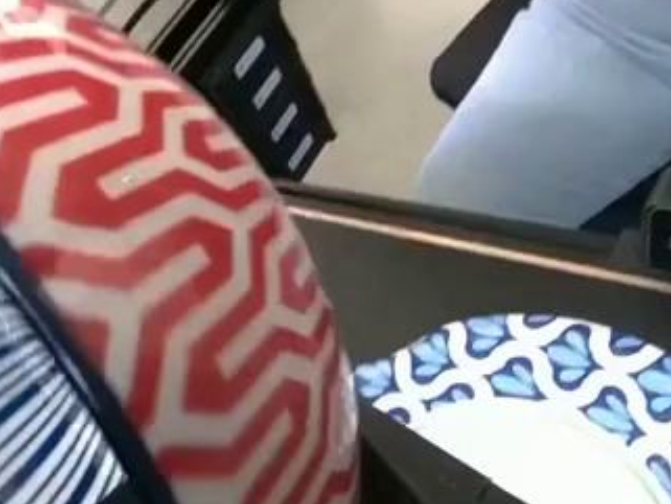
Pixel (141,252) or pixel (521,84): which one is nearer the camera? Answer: Pixel (141,252) is closer to the camera.
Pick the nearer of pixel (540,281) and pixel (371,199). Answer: That would be pixel (540,281).
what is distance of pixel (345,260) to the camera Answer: The depth is 42.5 centimeters.
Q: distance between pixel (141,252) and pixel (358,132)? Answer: ~179.2 centimeters
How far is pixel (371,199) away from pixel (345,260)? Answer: Looks like 4.9 centimeters.
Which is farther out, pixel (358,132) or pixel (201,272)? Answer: Pixel (358,132) is deeper.
